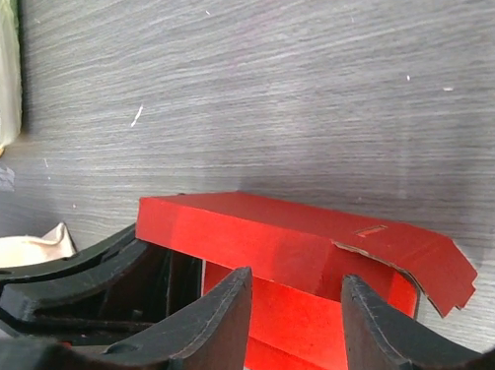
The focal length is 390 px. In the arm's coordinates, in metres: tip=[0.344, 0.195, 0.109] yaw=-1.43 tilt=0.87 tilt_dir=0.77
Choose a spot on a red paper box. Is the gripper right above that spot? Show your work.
Red paper box: pixel (299, 248)
Spot straight below the gripper: (305, 274)
Gap right in the image ≈ -0.005 m
Gap up in the image ≈ 0.010 m
Image right, in the arm's axes = (cos(yaw), sin(yaw)) = (cos(-1.43), sin(-1.43)) = (0.140, -0.990)
Image up, in the arm's axes = (-sin(yaw), cos(yaw)) = (0.990, 0.140)
Move = gap right × image right + gap up × image up = -0.005 × (0.140, -0.990) + 0.010 × (0.990, 0.140) = (0.009, 0.006) m
Goal = tip + move = (0.344, 0.195) + (0.009, 0.006) = (0.353, 0.201) m
Distance to move = √(0.009² + 0.006²) = 0.011 m
Lined up (within 0.02 m)? 0.011 < 0.02, so yes
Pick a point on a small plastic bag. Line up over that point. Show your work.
Small plastic bag: pixel (3, 88)
Spot straight below the gripper: (305, 274)
Gap right in the image ≈ -0.408 m
Gap up in the image ≈ 0.112 m
Image right, in the arm's axes = (cos(yaw), sin(yaw)) = (cos(-1.43), sin(-1.43)) = (0.140, -0.990)
Image up, in the arm's axes = (-sin(yaw), cos(yaw)) = (0.990, 0.140)
Move = gap right × image right + gap up × image up = -0.408 × (0.140, -0.990) + 0.112 × (0.990, 0.140) = (0.054, 0.420) m
Goal = tip + move = (0.344, 0.195) + (0.054, 0.420) = (0.398, 0.615) m
Distance to move = √(0.054² + 0.420²) = 0.423 m
Lined up before moving (within 0.02 m)? 0.423 ≥ 0.02, so no
